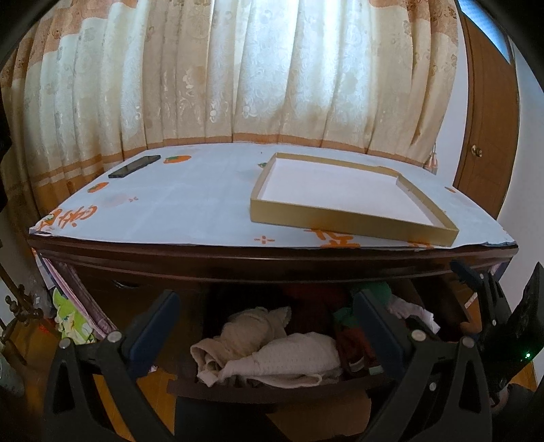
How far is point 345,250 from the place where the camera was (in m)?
0.208

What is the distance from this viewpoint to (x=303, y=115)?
0.615 metres

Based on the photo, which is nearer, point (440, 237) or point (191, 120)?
point (440, 237)

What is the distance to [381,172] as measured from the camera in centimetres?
41.9

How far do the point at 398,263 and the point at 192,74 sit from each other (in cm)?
74.4

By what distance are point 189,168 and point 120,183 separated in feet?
0.529

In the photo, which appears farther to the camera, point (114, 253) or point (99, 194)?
point (99, 194)

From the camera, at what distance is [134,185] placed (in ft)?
1.130

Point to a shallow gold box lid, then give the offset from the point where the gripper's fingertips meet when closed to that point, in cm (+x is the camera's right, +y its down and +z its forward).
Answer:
[347, 224], offset (9.5, -4.4, 9.8)

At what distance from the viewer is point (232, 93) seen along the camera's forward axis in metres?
0.561

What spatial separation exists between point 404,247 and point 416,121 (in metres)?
0.717

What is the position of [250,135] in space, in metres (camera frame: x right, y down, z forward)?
(-0.055, -0.337, 0.661)

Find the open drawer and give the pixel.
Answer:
[272, 391]

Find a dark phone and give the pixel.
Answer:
(134, 167)

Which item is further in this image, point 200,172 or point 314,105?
point 314,105

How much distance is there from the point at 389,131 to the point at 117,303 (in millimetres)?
987

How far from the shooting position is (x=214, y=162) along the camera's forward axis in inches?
18.24

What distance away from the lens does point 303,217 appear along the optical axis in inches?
9.21

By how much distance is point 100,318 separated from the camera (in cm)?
40.7

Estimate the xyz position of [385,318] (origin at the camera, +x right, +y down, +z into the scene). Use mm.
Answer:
(53, 38, 75)
